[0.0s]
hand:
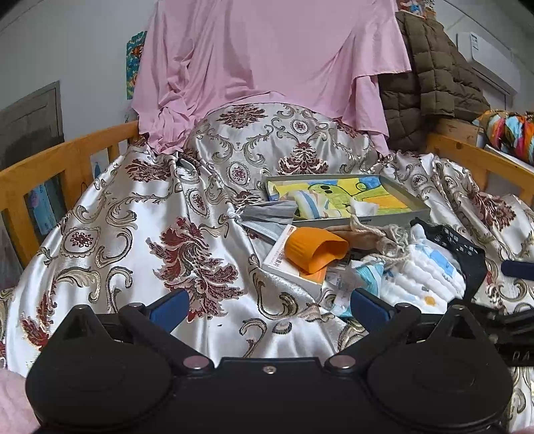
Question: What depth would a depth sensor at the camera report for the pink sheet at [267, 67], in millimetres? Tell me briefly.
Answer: 966 millimeters.

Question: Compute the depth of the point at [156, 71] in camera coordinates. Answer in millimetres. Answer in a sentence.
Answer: I'd estimate 912 millimeters.

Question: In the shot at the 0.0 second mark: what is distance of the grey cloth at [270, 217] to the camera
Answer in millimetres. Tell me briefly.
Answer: Depth: 420 millimeters.

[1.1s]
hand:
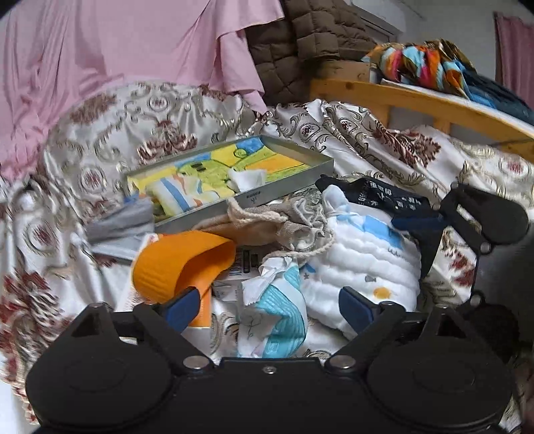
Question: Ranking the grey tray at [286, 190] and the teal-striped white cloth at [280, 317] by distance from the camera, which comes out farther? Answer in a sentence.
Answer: The grey tray sits farther back.

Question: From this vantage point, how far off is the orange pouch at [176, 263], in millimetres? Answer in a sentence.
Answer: Its depth is about 155 millimeters.

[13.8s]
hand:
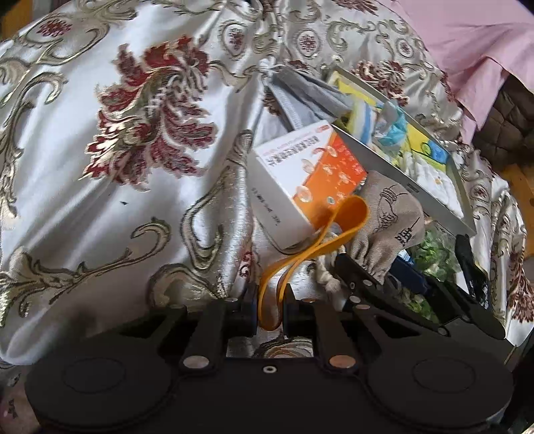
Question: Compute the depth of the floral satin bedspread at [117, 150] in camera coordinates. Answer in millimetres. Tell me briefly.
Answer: 131 millimeters from the camera.

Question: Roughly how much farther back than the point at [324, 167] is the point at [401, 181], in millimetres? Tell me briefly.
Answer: Approximately 98 millimeters.

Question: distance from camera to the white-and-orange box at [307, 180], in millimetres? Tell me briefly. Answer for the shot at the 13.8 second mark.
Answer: Close to 192 millimeters.

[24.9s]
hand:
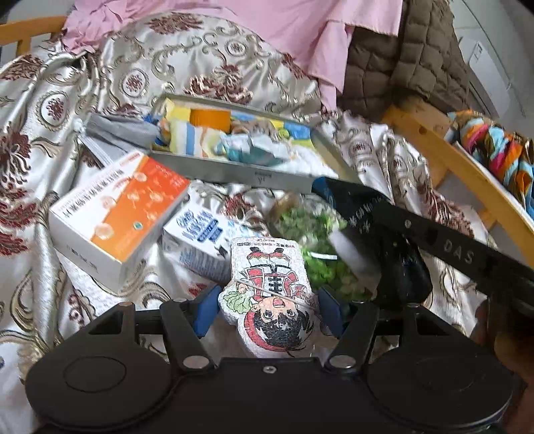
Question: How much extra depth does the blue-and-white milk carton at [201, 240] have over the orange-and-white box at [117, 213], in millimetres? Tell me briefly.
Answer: About 55 millimeters further away.

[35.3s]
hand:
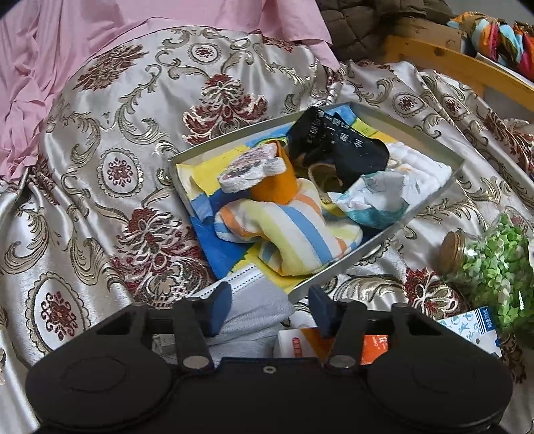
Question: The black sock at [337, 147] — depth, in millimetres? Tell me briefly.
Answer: 232 millimeters from the camera.

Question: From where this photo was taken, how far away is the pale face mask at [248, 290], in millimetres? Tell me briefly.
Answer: Roughly 148 millimeters from the viewpoint.

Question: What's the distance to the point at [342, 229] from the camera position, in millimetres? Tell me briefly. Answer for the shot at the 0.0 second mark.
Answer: 343 millimeters, roughly.

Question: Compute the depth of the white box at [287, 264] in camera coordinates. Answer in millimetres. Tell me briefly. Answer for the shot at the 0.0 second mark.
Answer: Depth: 307 millimeters.

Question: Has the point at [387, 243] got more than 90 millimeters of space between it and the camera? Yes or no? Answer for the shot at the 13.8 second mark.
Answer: yes

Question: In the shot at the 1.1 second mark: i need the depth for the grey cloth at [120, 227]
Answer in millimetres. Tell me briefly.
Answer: 251 millimeters from the camera.

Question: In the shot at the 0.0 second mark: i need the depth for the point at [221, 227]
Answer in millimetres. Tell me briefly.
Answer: Roughly 437 millimeters from the viewpoint.

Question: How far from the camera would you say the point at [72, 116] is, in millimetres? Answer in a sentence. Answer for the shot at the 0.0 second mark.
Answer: The depth is 974 millimeters.

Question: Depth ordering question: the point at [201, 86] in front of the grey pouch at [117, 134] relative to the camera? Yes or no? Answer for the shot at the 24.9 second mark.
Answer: no

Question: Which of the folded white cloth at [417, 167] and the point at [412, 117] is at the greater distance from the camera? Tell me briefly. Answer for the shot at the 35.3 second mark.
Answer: The point at [412, 117].

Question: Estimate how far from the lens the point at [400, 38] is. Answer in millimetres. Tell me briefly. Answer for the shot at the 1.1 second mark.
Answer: About 1571 millimeters.

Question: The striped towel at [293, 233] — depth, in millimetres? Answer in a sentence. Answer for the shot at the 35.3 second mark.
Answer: I'd estimate 193 millimeters.

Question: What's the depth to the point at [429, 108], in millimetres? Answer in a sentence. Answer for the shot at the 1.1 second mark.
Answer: I'd say 482 millimeters.

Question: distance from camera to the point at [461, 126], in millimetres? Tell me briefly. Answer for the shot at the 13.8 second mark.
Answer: Depth: 553 millimeters.

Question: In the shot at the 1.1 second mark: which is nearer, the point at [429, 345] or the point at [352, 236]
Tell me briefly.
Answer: Closer: the point at [429, 345]

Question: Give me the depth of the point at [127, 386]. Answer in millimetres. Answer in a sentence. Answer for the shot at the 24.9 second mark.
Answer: It's about 45 millimeters away.

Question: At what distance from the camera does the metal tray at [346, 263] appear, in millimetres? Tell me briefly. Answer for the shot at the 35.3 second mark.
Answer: 205 millimeters from the camera.

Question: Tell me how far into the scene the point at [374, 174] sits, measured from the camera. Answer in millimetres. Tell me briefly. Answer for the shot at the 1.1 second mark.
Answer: Looks like 432 millimeters.

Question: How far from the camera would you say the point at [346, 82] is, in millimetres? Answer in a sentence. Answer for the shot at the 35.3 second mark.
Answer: I'd say 547 millimeters.

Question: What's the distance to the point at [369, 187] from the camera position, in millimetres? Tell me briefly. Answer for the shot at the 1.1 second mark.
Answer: 254 millimeters, roughly.

